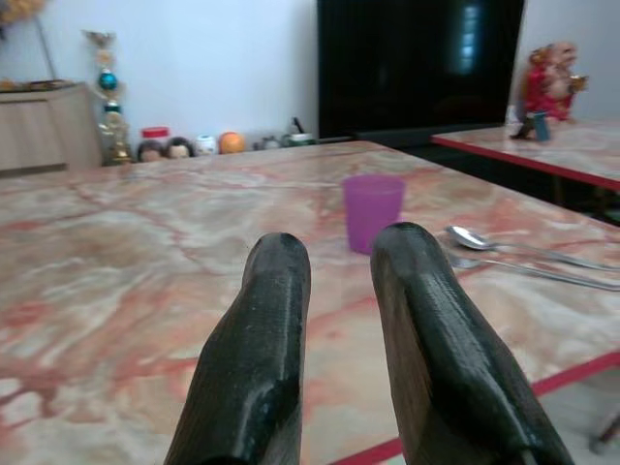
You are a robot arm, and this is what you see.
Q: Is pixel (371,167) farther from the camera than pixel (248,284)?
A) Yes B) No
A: A) Yes
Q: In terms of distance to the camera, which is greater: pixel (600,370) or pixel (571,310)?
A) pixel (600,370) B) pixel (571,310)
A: B) pixel (571,310)
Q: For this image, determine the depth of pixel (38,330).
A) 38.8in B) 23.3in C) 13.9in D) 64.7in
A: C) 13.9in
